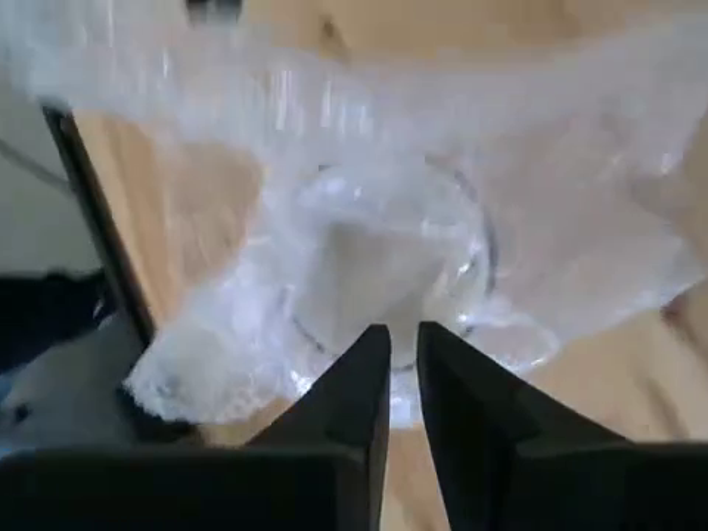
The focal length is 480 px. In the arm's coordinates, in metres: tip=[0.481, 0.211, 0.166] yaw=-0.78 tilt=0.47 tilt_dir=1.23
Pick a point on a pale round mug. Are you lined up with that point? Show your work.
Pale round mug: at (381, 273)
Where the gripper would land: (447, 318)
Error right in the image ≈ -0.035 m
Error up in the image ≈ 0.026 m
Image right, in the arm's axes = (cos(yaw), sin(yaw)) = (cos(-0.78), sin(-0.78)) = (0.711, -0.703)
Image up, in the arm's axes = (-sin(yaw), cos(yaw)) = (0.703, 0.711)
Move = error right * image right + error up * image up = -0.035 * (0.711, -0.703) + 0.026 * (0.703, 0.711) = (-0.007, 0.043) m
Goal = tip + move = (0.481, 0.211) + (-0.007, 0.043) = (0.474, 0.254) m
Length of the move = sqrt((-0.007)^2 + 0.043^2) = 0.044 m
Lined up (within 0.02 m)? 0.044 >= 0.02, so no
